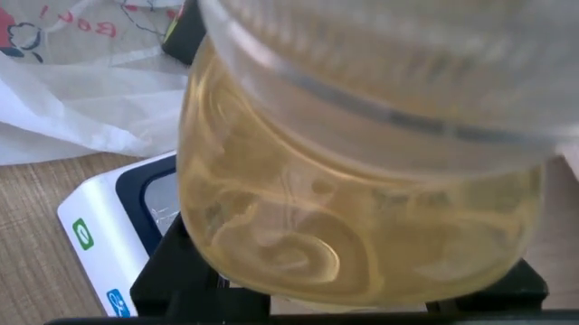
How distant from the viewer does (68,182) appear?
19.7 cm

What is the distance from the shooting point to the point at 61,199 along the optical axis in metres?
0.190

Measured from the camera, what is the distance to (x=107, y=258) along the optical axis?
165 mm

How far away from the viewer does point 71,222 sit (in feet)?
0.574

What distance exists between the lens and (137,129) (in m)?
0.228

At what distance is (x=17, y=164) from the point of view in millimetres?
181

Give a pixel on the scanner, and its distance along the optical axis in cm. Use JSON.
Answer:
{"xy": [108, 229], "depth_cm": 16.0}

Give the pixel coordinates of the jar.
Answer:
[363, 181]

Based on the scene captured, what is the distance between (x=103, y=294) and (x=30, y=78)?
0.439 feet

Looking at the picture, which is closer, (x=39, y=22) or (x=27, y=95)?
(x=27, y=95)

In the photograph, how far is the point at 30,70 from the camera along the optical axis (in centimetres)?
20.7

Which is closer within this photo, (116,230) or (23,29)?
(116,230)

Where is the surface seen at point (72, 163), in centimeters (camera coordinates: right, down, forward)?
(-14.9, 0.2, 20.3)

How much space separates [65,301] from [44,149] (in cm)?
9.3

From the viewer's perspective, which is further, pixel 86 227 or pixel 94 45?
pixel 94 45

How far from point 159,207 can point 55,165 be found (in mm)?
84

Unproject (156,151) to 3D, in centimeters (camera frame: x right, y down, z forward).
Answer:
(-9.9, -0.7, 22.1)

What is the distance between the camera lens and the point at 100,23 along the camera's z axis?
0.263 metres

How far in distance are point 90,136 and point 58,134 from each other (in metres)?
0.016
